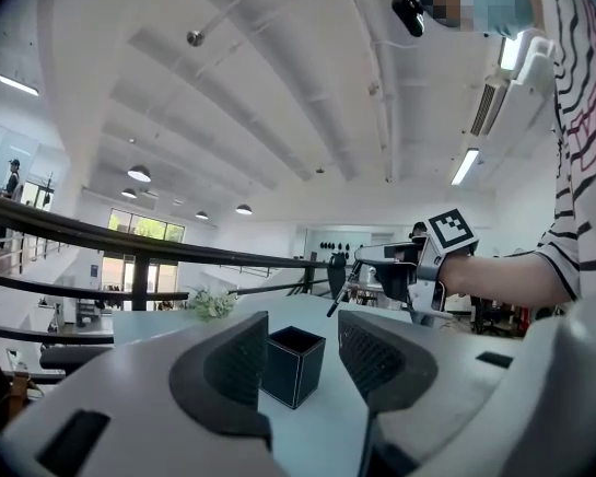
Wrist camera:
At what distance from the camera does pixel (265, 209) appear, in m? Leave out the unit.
6.62

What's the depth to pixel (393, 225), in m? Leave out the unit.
4.32

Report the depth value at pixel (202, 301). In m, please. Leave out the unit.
0.55

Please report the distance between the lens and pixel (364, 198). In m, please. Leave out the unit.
4.81

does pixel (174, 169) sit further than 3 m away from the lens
Yes.

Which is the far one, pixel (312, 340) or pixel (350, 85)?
pixel (350, 85)

